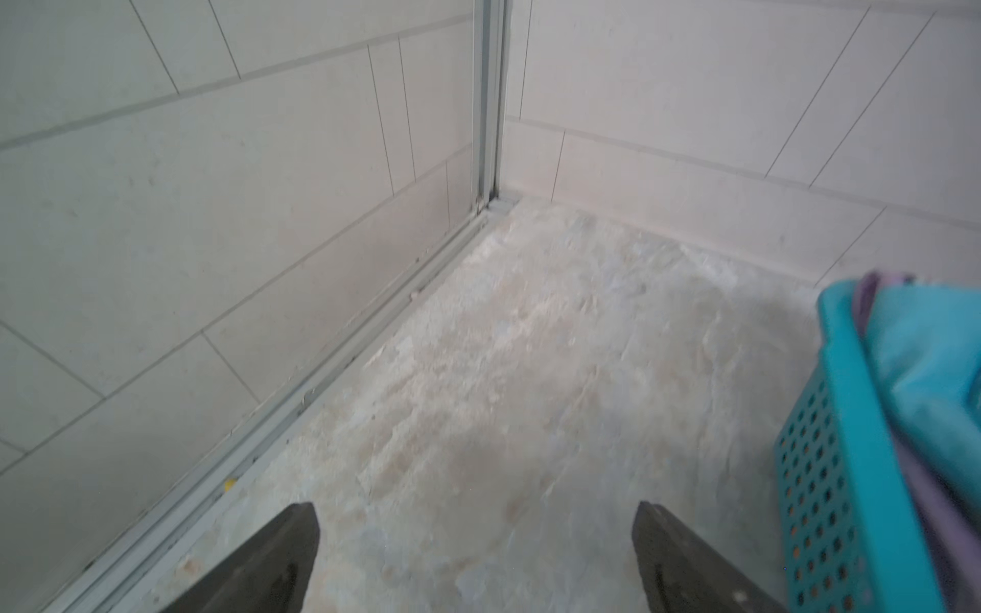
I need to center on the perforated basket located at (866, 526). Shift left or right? Right.
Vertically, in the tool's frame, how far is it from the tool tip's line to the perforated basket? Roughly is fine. Shift 1in down to line up.
